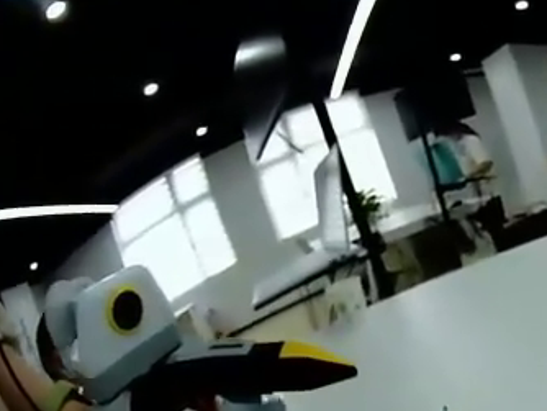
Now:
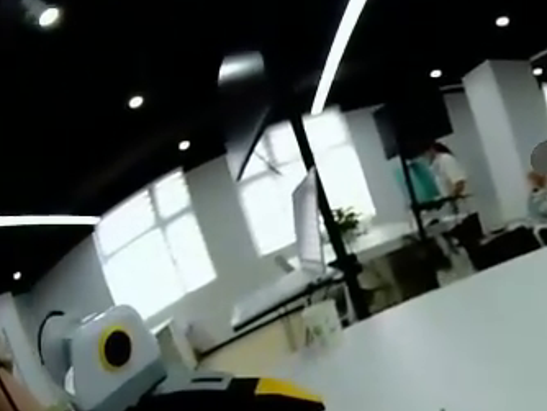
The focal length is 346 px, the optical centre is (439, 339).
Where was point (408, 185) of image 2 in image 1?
[431, 167]
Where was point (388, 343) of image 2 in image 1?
[415, 320]
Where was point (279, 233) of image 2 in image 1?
[300, 216]
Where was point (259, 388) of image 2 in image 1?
[284, 352]
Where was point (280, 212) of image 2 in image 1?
[301, 195]
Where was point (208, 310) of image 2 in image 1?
[229, 294]
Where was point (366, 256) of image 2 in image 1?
[389, 237]
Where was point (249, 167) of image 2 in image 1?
[268, 151]
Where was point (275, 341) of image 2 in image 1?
[298, 322]
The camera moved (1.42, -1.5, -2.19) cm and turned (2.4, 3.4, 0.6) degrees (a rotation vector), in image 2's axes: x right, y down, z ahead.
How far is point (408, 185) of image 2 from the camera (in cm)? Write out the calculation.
Same point in image 1: (431, 167)
Lens distortion: too large to triangulate
Depth by eye ≈ 174.9 cm
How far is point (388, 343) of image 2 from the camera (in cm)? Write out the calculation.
Same point in image 1: (415, 320)
Lens distortion: small
With the camera's turn undone = (415, 320) rotated by (-2.4, -3.4, -0.6) degrees = (394, 335)
Disparity in y = 335 - 343 = -8 px, too small to triangulate
Depth by eye ≈ 60.0 cm
